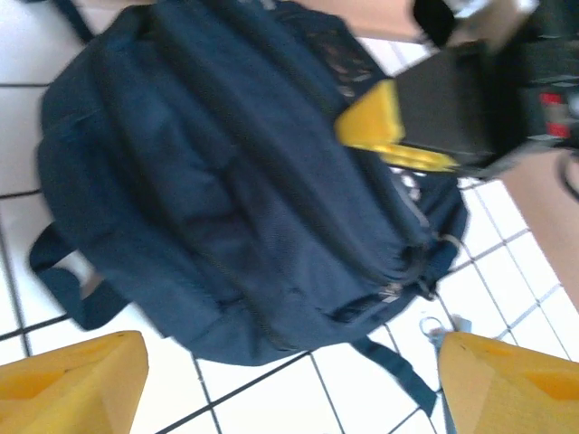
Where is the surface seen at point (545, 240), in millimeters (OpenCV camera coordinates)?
(456, 37, 627)

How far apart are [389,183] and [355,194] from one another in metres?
0.022

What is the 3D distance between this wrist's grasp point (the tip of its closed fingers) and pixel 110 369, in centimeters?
4.3

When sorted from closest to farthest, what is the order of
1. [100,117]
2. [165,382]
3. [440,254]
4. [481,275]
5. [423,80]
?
1. [423,80]
2. [100,117]
3. [165,382]
4. [440,254]
5. [481,275]

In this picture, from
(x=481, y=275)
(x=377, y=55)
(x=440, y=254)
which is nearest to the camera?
(x=440, y=254)

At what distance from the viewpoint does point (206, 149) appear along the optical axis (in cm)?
20.9

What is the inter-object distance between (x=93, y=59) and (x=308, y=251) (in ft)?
0.576

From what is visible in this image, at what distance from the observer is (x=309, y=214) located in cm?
20.0

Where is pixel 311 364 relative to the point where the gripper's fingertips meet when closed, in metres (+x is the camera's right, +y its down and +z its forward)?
(0.020, 0.098, 0.230)

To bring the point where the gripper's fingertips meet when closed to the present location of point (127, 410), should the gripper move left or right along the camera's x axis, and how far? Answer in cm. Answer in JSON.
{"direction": "left", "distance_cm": 4.0}

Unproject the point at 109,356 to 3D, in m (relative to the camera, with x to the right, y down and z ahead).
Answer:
(-0.038, 0.029, 0.076)

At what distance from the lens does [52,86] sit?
23.7 cm

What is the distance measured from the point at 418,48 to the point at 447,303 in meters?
0.489

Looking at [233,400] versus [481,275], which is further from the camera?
[481,275]

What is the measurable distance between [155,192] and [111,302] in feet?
0.291

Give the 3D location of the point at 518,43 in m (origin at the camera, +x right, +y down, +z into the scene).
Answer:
(0.108, -0.082, 0.165)

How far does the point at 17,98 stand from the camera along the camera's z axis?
0.293 metres

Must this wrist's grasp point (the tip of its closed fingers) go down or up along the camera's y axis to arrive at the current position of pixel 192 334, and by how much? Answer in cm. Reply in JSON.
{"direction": "down", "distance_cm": 4.1}

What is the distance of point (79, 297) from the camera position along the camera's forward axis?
236 millimetres

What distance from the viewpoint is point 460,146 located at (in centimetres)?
17.8

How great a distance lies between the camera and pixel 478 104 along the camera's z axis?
0.180 metres

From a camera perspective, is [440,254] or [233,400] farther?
[440,254]

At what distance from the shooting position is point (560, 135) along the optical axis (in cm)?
15.1

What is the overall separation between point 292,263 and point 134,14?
183 mm

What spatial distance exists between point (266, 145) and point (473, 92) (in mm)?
110

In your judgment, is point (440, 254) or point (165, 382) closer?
point (165, 382)

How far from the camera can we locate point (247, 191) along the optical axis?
206 millimetres
